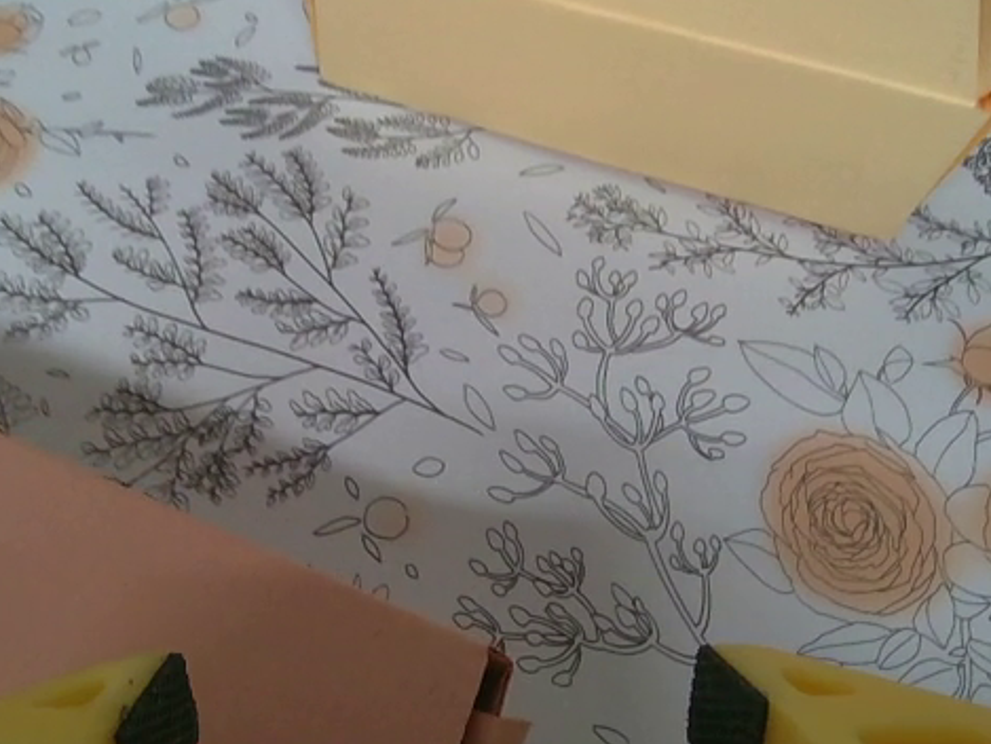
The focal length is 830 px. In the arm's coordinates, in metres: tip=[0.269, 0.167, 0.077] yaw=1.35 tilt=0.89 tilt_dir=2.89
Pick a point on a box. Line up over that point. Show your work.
Box: pixel (774, 36)
Spot straight below the gripper: (445, 688)
Offset right in the picture ≈ 0.071 m
Offset up in the picture ≈ 0.126 m
Picture right, in the arm's axes = (cos(yaw), sin(yaw)) = (cos(1.35), sin(1.35)) = (0.219, 0.976)
Picture up, in the arm's axes = (-sin(yaw), cos(yaw)) = (-0.976, 0.219)
Move = offset right · picture right + offset up · picture up = 0.071 · (0.219, 0.976) + 0.126 · (-0.976, 0.219) = (-0.107, 0.097) m
Target = tip + move = (0.269, 0.167) + (-0.107, 0.097) = (0.162, 0.264) m
Length of the move = √((-0.107)² + 0.097²) = 0.144 m
Lined up before moving (within 0.02 m)? 0.144 ≥ 0.02, so no
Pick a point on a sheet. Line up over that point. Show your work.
Sheet: pixel (613, 421)
Spot straight below the gripper: (445, 688)
Offset right in the picture ≈ 0.040 m
Offset up in the picture ≈ 0.059 m
Picture right, in the arm's axes = (cos(yaw), sin(yaw)) = (cos(1.35), sin(1.35)) = (0.219, 0.976)
Picture up, in the arm's axes = (-sin(yaw), cos(yaw)) = (-0.976, 0.219)
Move = offset right · picture right + offset up · picture up = 0.040 · (0.219, 0.976) + 0.059 · (-0.976, 0.219) = (-0.049, 0.052) m
Target = tip + move = (0.269, 0.167) + (-0.049, 0.052) = (0.220, 0.219) m
Length of the move = √((-0.049)² + 0.052²) = 0.071 m
Lined up before moving (within 0.02 m)? 0.071 ≥ 0.02, so no
